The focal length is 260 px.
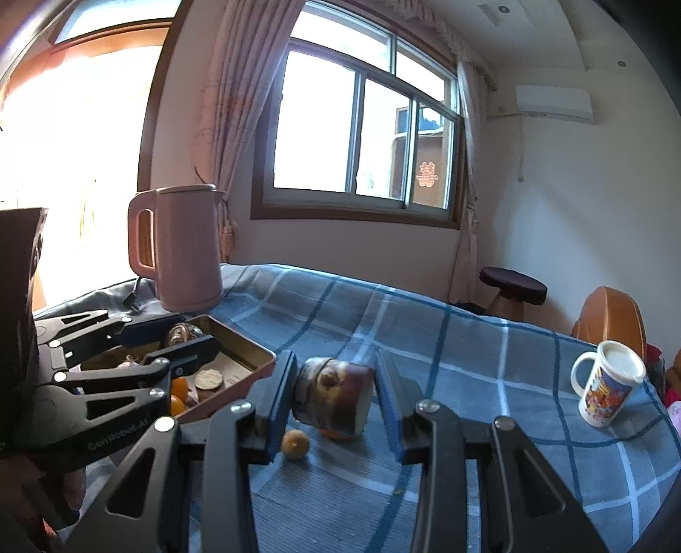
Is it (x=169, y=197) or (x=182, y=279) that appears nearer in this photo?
(x=169, y=197)

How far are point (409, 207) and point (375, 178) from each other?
1.257ft

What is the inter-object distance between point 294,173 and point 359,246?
23.58 inches

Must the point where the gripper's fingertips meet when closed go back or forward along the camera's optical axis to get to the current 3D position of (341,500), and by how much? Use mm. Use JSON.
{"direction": "forward", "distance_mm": 25}

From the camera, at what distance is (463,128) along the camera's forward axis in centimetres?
182.1

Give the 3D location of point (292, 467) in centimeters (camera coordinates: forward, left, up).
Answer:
(18.2, 3.4, -15.0)

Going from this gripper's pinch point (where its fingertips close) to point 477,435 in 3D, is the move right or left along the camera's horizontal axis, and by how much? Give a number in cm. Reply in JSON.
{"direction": "right", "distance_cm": 4.5}

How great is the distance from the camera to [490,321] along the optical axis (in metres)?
0.367

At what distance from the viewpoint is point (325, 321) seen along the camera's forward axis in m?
0.415

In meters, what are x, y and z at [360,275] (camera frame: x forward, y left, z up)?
(1.688, -0.181, 0.103)

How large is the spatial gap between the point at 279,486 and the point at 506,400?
28.4 centimetres

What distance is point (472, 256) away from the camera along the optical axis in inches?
85.48

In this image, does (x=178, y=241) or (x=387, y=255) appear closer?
(x=178, y=241)

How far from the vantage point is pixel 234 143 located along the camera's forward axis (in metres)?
0.894

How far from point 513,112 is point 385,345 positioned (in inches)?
108.26

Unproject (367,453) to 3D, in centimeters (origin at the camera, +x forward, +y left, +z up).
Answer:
(20.2, -3.2, -14.8)

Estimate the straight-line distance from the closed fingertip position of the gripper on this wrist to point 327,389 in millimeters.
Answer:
28

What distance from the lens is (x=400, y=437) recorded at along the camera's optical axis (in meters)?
0.069

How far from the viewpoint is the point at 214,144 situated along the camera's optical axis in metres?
0.864

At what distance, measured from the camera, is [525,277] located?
1.776 metres

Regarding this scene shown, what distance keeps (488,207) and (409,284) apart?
122.3 centimetres

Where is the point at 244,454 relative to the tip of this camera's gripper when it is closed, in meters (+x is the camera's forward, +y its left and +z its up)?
(-0.065, 0.028, -0.013)

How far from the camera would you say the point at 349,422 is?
0.321ft

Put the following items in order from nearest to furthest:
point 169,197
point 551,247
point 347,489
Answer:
1. point 347,489
2. point 169,197
3. point 551,247

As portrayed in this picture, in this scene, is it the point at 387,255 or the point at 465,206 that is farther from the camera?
the point at 465,206

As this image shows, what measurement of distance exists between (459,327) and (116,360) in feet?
1.565

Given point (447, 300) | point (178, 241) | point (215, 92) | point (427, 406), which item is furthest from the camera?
point (447, 300)
